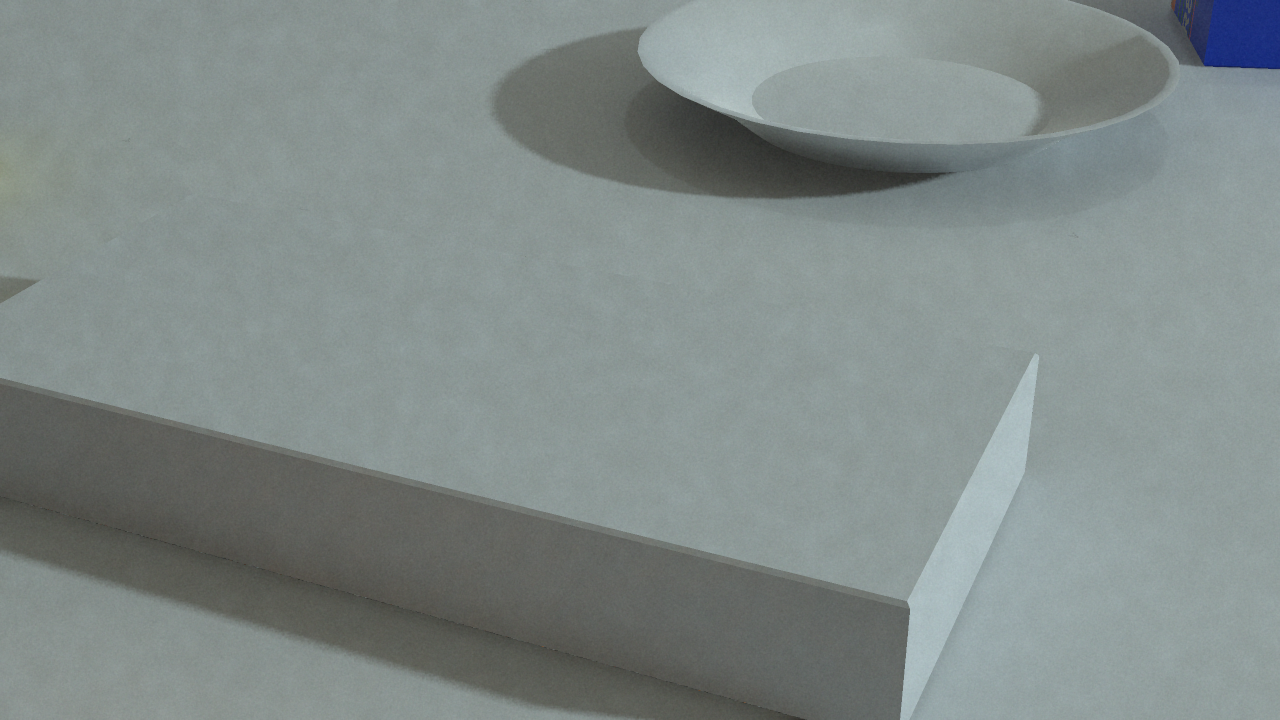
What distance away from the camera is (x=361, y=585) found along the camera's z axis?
1.062 ft

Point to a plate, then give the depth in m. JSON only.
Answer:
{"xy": [910, 75], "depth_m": 0.584}

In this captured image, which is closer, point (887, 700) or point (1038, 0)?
point (887, 700)

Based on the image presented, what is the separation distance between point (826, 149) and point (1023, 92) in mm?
97

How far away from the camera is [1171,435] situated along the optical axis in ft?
1.247

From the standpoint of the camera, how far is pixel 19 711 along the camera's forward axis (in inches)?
11.68

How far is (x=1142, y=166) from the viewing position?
1.712 feet

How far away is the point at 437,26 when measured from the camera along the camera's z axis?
2.115 ft

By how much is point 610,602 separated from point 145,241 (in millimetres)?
162

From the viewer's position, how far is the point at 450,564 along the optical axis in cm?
31.2

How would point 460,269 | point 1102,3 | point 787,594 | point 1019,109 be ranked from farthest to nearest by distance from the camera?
1. point 1102,3
2. point 1019,109
3. point 460,269
4. point 787,594

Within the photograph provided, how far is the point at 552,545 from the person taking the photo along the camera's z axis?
300 millimetres

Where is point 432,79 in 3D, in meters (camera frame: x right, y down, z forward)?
(-0.071, -0.095, 0.591)

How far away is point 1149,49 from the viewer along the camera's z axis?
0.556 meters

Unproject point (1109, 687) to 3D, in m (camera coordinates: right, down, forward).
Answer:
(0.082, 0.057, 0.303)

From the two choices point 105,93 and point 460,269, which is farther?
point 105,93

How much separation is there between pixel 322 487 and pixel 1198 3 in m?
0.423

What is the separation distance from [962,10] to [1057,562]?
319 millimetres
